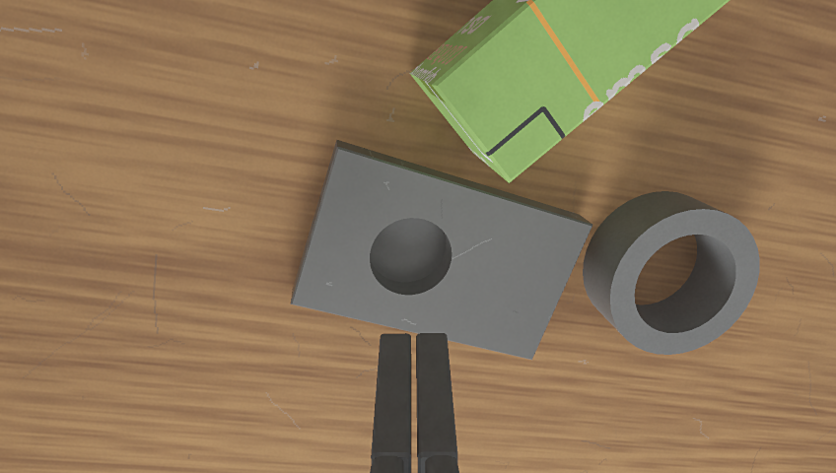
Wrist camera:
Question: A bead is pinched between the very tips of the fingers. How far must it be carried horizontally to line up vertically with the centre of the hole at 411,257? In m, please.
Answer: 0.006 metres

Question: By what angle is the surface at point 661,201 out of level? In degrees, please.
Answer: 90 degrees

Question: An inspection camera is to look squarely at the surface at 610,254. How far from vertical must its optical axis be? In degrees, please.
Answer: 90 degrees

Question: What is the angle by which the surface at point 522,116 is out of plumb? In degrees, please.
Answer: 90 degrees

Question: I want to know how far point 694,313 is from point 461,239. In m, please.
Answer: 0.080 metres

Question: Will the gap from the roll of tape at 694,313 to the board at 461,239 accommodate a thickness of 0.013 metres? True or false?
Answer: false

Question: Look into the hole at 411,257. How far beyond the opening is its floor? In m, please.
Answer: 0.009 metres

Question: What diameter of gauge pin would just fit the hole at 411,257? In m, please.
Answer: 0.024 metres

